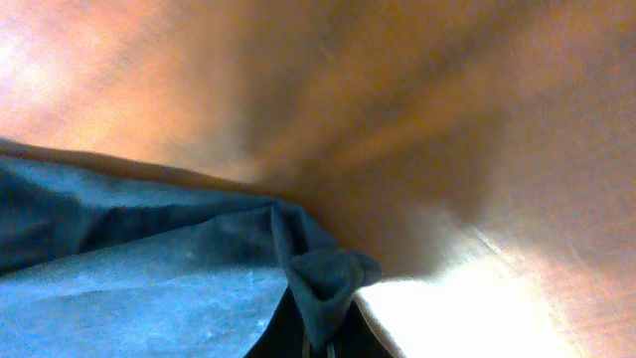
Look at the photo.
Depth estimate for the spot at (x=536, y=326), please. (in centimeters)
Maybe 9 cm.
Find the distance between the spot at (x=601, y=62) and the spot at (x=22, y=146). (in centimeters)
Estimated: 16 cm.
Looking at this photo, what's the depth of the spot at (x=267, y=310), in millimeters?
The spot at (x=267, y=310) sits about 102 mm away.
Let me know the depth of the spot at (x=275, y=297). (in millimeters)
Maybe 100 mm.
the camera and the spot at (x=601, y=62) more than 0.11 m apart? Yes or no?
no
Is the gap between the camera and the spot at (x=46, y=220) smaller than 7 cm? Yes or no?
no
